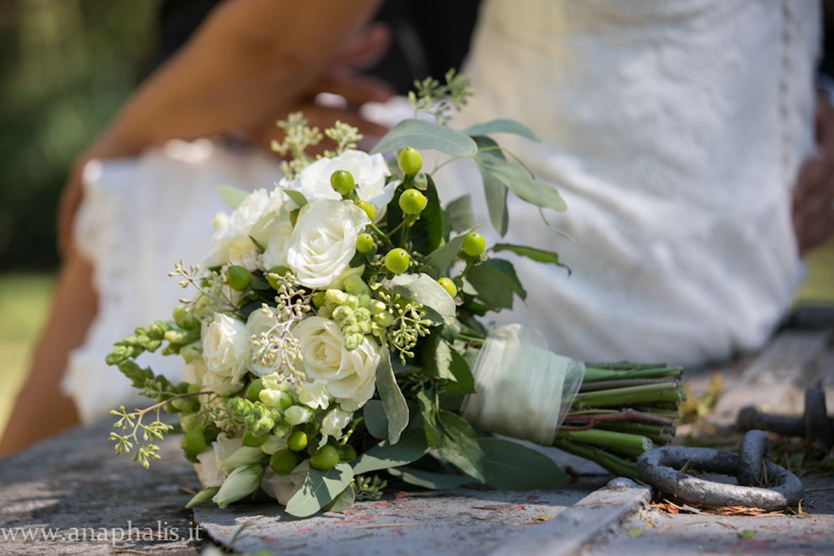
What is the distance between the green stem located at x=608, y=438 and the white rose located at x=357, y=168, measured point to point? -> 0.235 meters
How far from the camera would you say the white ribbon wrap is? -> 0.714 meters
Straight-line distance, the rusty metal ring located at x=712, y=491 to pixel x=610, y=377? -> 0.111 meters
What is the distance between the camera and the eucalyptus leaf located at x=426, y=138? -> 0.689 meters
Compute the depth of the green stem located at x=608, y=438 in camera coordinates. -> 0.706 meters
